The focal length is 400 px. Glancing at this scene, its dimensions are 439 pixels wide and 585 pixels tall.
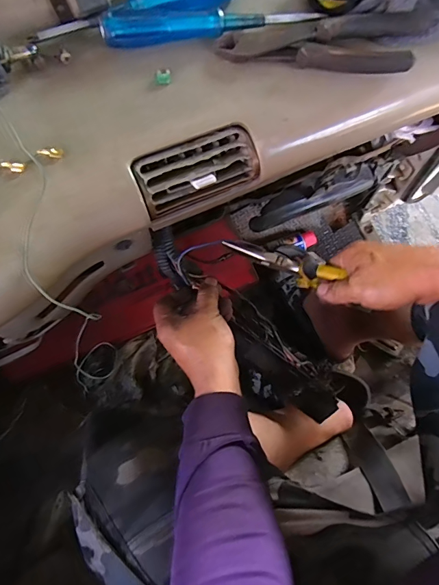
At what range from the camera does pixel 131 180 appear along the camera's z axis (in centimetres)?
32.1

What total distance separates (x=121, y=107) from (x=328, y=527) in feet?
1.421

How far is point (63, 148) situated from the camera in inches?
12.60

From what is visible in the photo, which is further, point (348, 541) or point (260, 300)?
point (260, 300)

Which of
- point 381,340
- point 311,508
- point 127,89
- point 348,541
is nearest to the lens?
point 127,89

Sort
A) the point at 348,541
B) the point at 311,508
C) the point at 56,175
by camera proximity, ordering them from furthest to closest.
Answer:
the point at 311,508 → the point at 348,541 → the point at 56,175

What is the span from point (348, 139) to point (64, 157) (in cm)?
25.5

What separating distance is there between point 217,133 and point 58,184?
138mm

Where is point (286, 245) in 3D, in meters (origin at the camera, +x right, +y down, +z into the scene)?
(0.148, -0.103, 0.882)

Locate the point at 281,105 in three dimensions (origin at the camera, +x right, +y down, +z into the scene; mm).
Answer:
(53, -162, 345)

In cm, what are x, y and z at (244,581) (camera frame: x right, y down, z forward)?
(1.9, 21.7, 30.0)

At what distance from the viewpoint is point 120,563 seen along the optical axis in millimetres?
373

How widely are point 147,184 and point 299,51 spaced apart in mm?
175

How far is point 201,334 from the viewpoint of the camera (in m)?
0.430

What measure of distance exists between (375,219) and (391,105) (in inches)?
54.28

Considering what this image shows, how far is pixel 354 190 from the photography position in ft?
2.428

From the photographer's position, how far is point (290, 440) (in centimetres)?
58.3

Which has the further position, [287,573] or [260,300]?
[260,300]

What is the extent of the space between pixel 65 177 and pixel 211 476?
0.280m

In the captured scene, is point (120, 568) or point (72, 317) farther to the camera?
point (72, 317)

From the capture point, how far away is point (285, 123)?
34.8 cm

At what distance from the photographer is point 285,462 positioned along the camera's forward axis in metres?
0.560

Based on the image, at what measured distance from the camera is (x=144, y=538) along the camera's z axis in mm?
378
